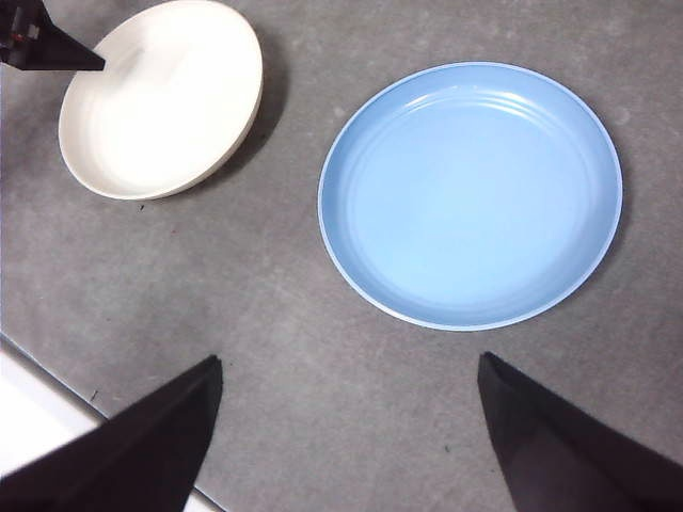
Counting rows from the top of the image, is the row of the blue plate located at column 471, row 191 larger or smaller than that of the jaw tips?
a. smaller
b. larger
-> a.
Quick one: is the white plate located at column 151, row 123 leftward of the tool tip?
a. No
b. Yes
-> b.
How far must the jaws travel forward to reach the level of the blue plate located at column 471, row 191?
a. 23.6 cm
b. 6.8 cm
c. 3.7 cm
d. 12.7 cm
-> a.
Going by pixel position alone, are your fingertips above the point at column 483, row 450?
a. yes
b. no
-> a.
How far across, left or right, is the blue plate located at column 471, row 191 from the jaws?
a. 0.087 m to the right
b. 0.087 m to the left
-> a.
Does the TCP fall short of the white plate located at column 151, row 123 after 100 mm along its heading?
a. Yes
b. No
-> a.
